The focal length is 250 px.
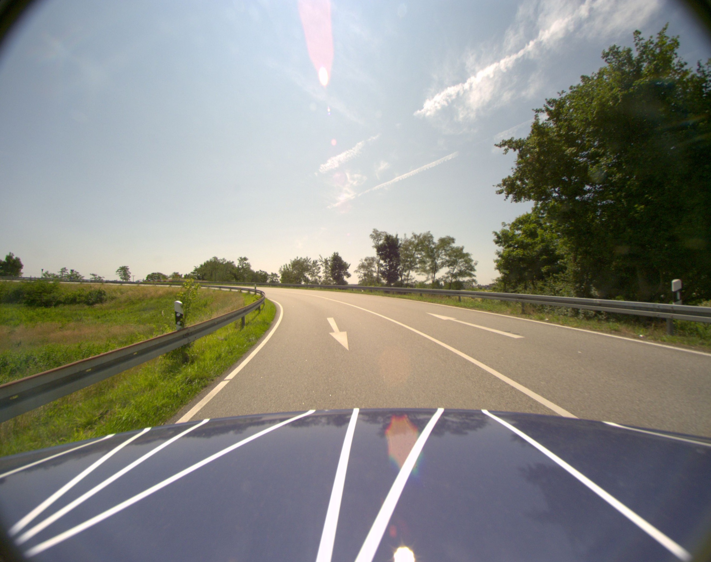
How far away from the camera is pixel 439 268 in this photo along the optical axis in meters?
22.6

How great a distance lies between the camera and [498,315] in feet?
32.5

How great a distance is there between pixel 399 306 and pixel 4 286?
6653 centimetres

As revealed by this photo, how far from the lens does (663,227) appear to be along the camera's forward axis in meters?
7.72

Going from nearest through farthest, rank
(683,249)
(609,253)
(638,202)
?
(683,249), (638,202), (609,253)

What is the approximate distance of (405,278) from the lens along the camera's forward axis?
1096 inches

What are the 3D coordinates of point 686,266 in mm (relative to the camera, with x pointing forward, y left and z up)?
(7413, -9795, 528)

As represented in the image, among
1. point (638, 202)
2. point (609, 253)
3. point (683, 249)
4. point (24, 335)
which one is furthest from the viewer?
point (24, 335)

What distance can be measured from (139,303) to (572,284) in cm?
5085

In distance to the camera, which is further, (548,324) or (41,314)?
(41,314)

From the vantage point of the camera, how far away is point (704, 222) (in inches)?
267

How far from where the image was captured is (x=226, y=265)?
62.5 metres

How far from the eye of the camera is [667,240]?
7499 mm

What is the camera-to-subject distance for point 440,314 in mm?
10890

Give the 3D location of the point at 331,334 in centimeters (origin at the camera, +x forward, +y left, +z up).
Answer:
(780, 79, -157)

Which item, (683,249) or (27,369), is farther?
(27,369)

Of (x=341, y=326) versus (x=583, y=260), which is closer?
(x=341, y=326)

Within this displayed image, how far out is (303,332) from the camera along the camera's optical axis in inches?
328

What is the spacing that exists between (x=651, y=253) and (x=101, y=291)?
62.3 meters

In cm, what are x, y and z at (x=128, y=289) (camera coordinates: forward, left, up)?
(4352, 3984, -108)

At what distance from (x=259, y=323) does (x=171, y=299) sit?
3654 centimetres

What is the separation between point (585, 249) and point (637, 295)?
90.4 inches

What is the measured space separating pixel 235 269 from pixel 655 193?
65474 mm
